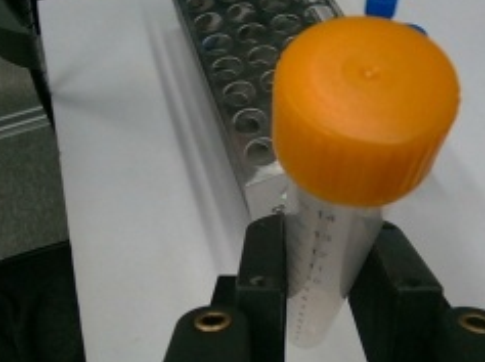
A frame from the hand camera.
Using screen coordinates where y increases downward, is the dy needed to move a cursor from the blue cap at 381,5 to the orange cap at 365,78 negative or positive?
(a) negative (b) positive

(b) positive

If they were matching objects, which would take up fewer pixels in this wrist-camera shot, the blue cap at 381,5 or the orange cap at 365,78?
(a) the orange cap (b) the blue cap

(b) the blue cap

